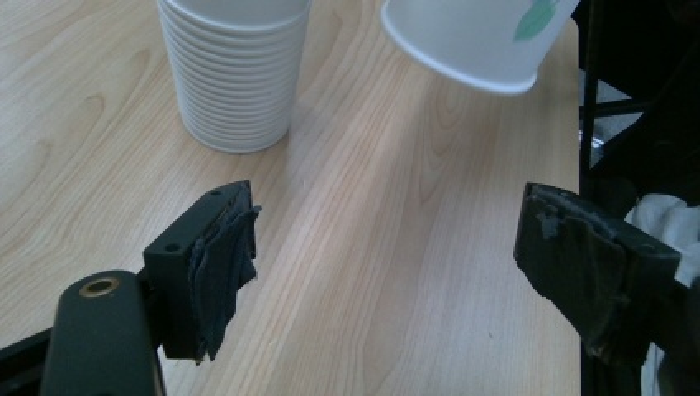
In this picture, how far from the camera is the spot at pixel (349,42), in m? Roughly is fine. About 0.31 m.
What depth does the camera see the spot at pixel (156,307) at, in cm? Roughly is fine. About 6 cm.
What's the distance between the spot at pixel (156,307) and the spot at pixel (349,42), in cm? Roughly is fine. About 30 cm.
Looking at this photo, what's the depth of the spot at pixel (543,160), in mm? About 304 mm.
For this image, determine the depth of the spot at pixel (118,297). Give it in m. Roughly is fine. About 0.06 m.
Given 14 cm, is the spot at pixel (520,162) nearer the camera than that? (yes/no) No.
